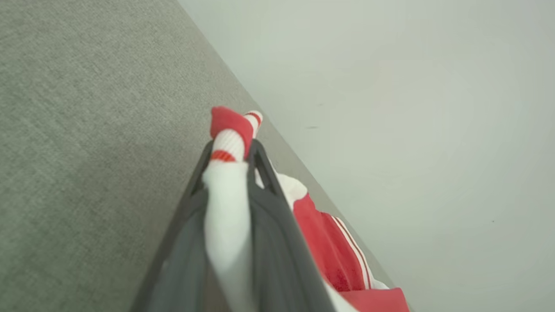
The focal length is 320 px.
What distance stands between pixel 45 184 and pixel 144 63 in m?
0.11

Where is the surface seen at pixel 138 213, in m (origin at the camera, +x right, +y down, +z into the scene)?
(-0.064, 0.027, 0.140)

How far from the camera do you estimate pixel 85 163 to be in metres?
0.12

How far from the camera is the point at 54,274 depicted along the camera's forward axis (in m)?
0.10

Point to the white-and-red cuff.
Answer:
(231, 152)

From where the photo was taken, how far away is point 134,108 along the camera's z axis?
16.3 centimetres

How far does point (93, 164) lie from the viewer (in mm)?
127

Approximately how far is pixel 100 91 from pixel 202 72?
0.13m

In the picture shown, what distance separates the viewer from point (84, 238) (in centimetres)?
11.3

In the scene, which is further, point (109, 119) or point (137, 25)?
point (137, 25)

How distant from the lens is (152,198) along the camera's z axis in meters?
0.15

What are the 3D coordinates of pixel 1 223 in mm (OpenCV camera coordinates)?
(-88, 23, 89)

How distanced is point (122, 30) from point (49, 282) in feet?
0.50

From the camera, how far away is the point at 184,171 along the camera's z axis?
18.1 cm

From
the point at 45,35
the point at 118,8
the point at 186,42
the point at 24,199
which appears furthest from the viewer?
the point at 186,42

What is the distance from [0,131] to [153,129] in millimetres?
79

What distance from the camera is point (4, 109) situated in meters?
0.10

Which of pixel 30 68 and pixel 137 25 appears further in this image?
pixel 137 25
